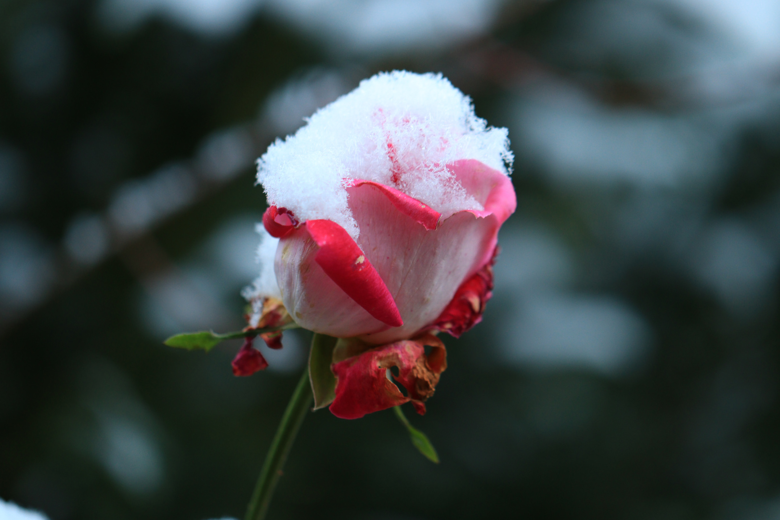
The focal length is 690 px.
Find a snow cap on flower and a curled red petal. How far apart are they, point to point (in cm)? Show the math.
Snow cap on flower: at (381, 148), depth ≈ 13.6 cm
Curled red petal: at (375, 381), depth ≈ 13.1 cm
Gap in the image plane ≈ 4.5 cm
Depth gap = 13.6 − 13.1 = 0.5 cm
Straight-line distance = √(gap in the image plane² + depth gap²) = √(4.5² + 0.5²) = 4.5 cm
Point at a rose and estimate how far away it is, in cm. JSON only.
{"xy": [383, 231], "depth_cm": 13.4}
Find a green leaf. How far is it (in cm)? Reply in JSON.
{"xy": [216, 338], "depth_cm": 13.8}
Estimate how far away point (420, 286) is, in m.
0.14
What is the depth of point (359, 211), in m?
0.13
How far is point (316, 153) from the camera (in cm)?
13.6
